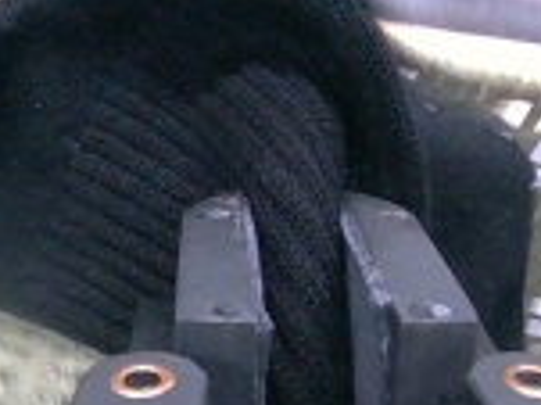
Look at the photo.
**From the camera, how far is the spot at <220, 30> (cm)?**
10.6 cm

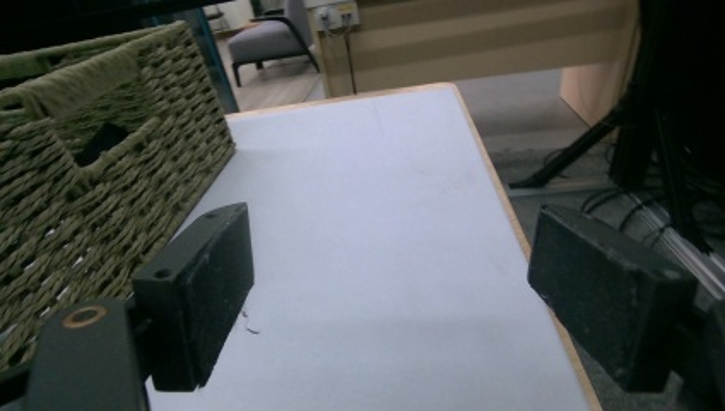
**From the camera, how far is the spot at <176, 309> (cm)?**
6.5 cm

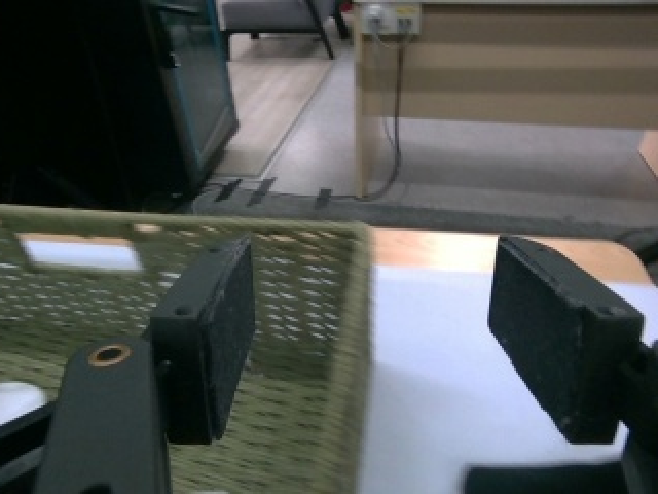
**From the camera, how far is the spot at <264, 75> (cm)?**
290.8 cm

